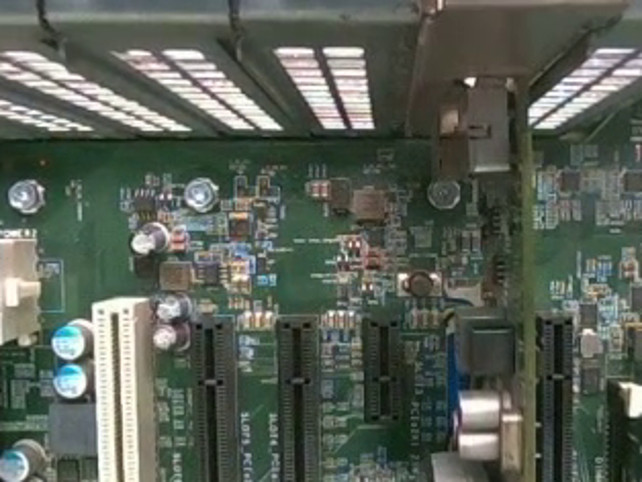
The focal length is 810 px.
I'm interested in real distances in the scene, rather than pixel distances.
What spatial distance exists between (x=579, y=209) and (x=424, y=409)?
0.205 ft

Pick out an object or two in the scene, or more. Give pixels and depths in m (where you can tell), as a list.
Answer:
- green motherboard (324, 233): 0.198 m
- gpu (520, 295)

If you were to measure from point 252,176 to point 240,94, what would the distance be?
0.200ft

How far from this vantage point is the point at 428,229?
0.195 m

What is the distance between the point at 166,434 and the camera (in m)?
0.201

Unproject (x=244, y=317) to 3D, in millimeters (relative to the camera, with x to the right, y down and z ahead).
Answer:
(-18, 19, 199)

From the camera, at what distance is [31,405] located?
0.669 ft

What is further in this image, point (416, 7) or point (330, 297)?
point (330, 297)

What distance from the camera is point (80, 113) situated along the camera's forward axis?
0.520 feet

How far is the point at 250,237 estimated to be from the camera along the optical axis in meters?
0.199

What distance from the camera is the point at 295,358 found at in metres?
0.197

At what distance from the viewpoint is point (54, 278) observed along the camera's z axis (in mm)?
203

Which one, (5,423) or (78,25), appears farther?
(5,423)

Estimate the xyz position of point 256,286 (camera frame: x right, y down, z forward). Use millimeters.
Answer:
(-15, 11, 199)

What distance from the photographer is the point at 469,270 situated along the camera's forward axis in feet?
0.640

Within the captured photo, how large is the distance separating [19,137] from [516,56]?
12.8 cm

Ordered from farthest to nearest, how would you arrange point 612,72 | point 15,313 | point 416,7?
point 15,313
point 612,72
point 416,7

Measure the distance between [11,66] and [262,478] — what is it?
0.121 metres
